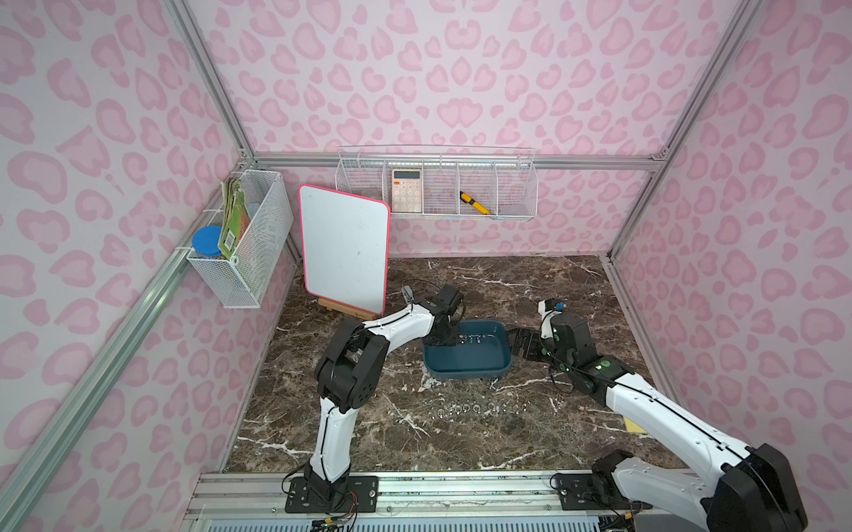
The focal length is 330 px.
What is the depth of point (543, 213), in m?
1.139
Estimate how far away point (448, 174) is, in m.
1.033
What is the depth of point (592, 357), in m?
0.636
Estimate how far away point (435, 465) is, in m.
0.791
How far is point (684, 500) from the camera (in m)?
0.495
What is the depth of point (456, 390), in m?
0.906
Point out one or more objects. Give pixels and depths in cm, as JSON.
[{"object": "white pink calculator", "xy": [407, 183], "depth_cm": 96.4}, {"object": "pink framed whiteboard", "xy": [339, 248], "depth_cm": 136.0}]
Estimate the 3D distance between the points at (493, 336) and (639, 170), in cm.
67.6
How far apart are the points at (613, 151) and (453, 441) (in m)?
0.924
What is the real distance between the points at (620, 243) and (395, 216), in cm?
83.3
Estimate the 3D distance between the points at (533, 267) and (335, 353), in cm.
84.3
